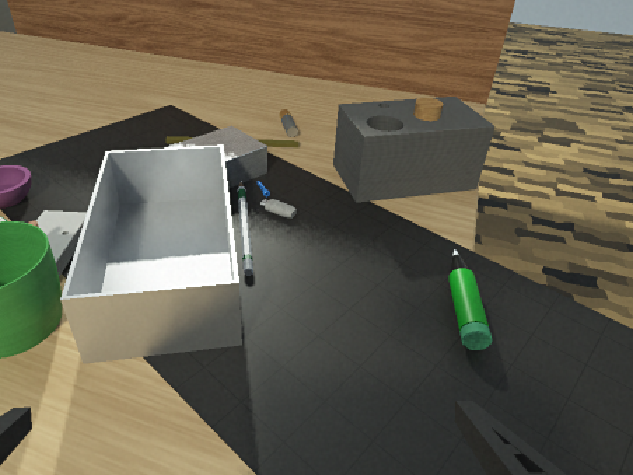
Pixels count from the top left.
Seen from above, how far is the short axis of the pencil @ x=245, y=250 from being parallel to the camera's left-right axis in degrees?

13°

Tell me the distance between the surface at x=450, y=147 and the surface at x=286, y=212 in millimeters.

162 millimeters

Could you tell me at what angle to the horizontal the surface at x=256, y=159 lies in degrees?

89°

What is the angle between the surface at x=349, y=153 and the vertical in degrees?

0°

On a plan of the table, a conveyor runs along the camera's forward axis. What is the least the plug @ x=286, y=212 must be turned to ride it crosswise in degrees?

29°

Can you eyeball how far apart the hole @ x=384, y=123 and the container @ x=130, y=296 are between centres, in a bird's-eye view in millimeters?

214 millimeters

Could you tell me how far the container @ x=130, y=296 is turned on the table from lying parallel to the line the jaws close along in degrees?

81°

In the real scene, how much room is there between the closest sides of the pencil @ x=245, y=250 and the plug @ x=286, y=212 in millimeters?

12 millimeters

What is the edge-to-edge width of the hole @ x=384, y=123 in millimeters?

34 millimeters

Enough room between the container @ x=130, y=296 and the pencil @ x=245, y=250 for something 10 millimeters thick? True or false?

false

